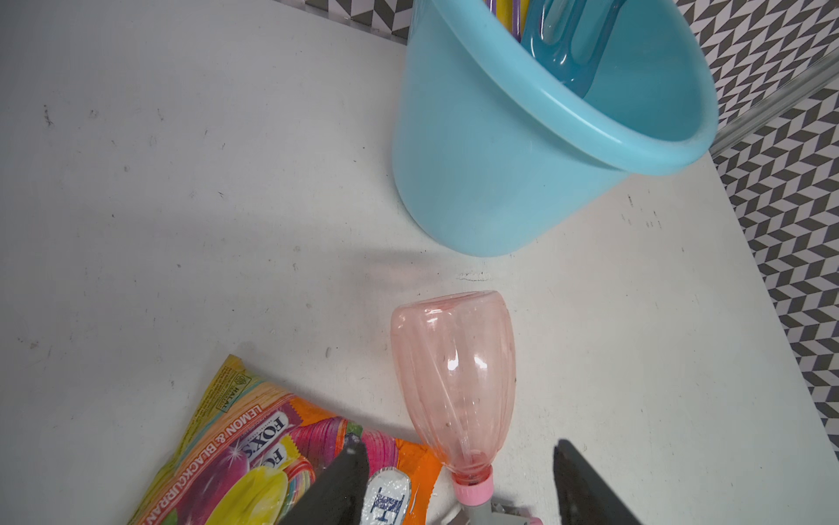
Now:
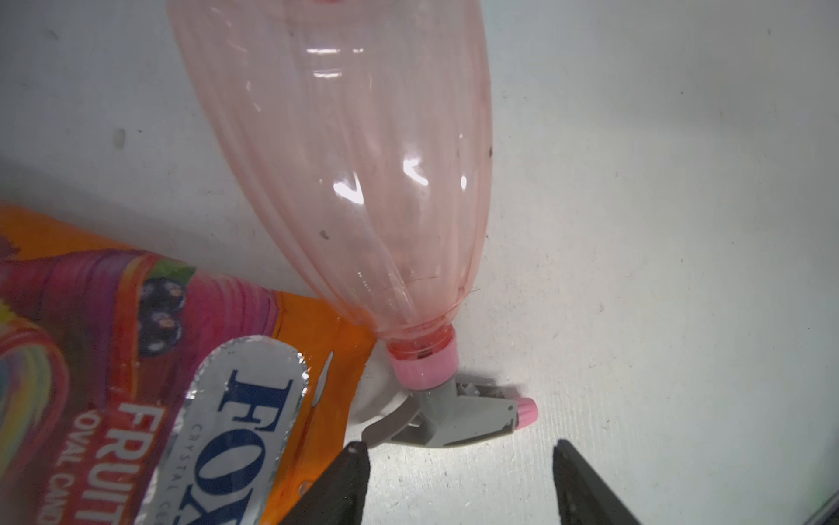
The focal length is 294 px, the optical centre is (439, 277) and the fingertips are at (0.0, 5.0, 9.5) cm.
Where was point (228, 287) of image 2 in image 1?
[377, 437]
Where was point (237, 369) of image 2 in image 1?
[381, 487]
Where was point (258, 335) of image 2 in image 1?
[391, 466]
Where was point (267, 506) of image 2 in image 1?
out of view
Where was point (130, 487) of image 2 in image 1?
out of view
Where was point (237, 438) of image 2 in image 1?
out of view
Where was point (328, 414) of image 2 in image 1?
[417, 521]
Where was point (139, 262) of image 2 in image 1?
[342, 424]
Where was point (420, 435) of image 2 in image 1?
out of view
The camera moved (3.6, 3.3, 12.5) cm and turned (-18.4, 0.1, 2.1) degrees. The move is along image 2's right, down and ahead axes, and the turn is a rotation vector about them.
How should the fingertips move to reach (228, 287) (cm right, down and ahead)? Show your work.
In image 1: (377, 437)
Lens distortion: small
With the camera's turn undone = (377, 437) rotated by (18.4, -0.1, -2.1) degrees = (387, 332)
Parallax in x = 387 - 228 = 159 px
Pixels from centre = 387 - 439 = -52 px
Depth = (focal length · move right - pixels from centre · move ahead) / parallax = (294 · 3.6 - (-52) · 12.5) / 159 = (1058.4 - (-650)) / 159 = 1708.4 / 159 = 10.7 cm
Right of the camera = (x - centre x) · depth / focal length = (228 - 439) · 10.7 / 294 = -7.7 cm
Down from the camera = (y - centre y) · depth / focal length = (287 - 277) · 10.7 / 294 = 0.4 cm
From the fingertips = (right, down, depth) - fingertips = (-7.7, 0.4, 10.7) - (0.0, 5.0, 9.5) = (-7.7, -4.6, 1.2) cm
Between the fingers? no
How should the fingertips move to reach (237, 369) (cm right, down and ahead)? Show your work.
In image 1: (381, 487)
Lens distortion: small
With the camera's turn undone = (381, 487) rotated by (18.4, -0.1, -2.1) degrees = (394, 369)
Parallax in x = 394 - 237 = 157 px
Pixels from centre = 394 - 439 = -45 px
Depth = (focal length · move right - pixels from centre · move ahead) / parallax = (294 · 3.6 - (-45) · 12.5) / 157 = (1058.4 - (-562.5)) / 157 = 1620.9 / 157 = 10.3 cm
Right of the camera ≈ -7.2 cm
Down from the camera ≈ 3.0 cm
From the fingertips = (right, down, depth) - fingertips = (-7.2, 3.0, 10.3) - (0.0, 5.0, 9.5) = (-7.2, -2.0, 0.8) cm
Between the fingers? no
